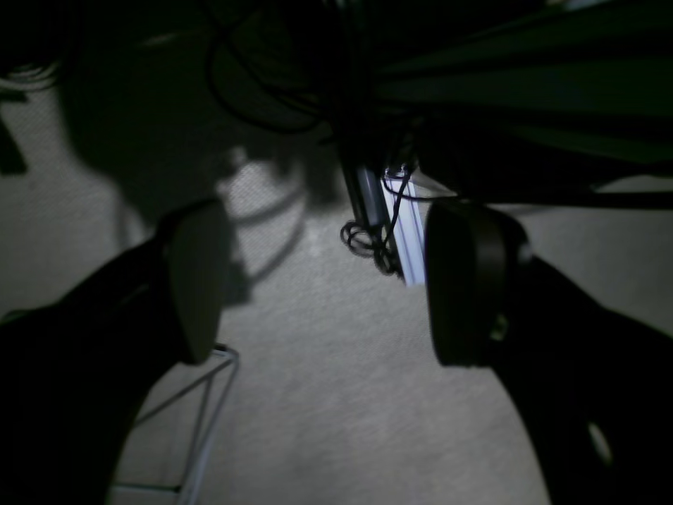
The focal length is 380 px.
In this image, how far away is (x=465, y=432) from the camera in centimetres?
85.1

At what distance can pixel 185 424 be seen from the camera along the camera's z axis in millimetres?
758

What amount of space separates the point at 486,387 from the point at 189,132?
75.4 centimetres

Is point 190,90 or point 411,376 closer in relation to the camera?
point 190,90

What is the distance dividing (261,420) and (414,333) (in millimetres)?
361

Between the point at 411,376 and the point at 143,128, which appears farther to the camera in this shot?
the point at 411,376

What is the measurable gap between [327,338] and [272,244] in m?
0.21

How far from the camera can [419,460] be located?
0.87 metres

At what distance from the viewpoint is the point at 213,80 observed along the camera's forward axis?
21.98 inches

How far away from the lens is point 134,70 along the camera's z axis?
54.1cm

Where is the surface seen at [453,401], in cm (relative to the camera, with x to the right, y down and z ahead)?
(25.1, 32.0, 81.7)

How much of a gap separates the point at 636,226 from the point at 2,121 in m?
1.15

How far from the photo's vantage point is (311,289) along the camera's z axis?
2.261 feet

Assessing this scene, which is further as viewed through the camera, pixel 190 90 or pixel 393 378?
pixel 393 378

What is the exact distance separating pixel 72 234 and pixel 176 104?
0.887 feet

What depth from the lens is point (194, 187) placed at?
0.61 meters

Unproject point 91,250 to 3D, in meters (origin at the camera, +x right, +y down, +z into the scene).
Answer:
(-0.401, -0.004, 0.623)

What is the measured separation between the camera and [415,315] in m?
0.73

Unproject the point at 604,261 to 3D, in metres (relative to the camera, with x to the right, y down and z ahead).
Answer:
(0.575, 0.019, 0.815)

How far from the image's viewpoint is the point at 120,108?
55.6 centimetres

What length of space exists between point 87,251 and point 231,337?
0.28 metres
